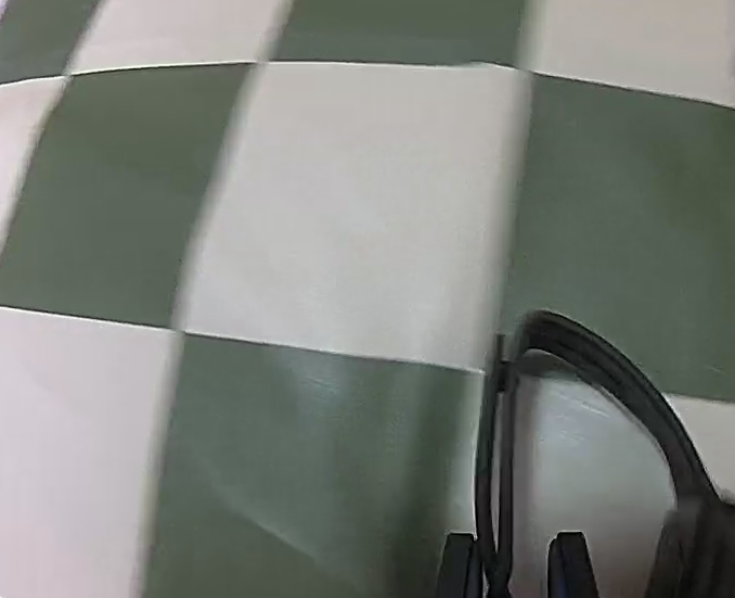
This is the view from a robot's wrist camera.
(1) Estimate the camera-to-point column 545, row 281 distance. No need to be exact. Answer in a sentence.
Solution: From where the picture was taken, point column 545, row 281 is about 15 cm away.
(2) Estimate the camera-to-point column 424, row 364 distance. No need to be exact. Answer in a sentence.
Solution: From where the picture was taken, point column 424, row 364 is about 15 cm away.
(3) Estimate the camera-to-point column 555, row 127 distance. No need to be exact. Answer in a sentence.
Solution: From where the picture was taken, point column 555, row 127 is about 16 cm away.
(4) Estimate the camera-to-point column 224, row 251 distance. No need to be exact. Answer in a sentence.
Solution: From where the picture was taken, point column 224, row 251 is about 17 cm away.
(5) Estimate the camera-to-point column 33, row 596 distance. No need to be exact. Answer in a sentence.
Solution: From where the picture was taken, point column 33, row 596 is about 15 cm away.
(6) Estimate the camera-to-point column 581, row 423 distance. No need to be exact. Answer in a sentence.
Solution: From where the picture was taken, point column 581, row 423 is about 14 cm away.
